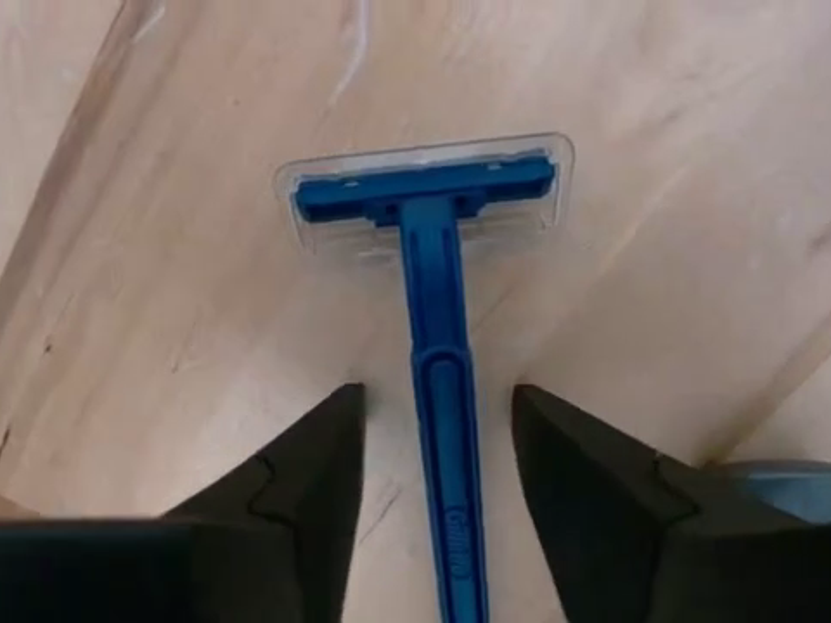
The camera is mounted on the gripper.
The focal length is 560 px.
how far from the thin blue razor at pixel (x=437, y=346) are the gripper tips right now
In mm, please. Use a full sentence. Distance from the claw tips to the thin blue razor at pixel (x=437, y=346) is estimated at 28 millimeters.
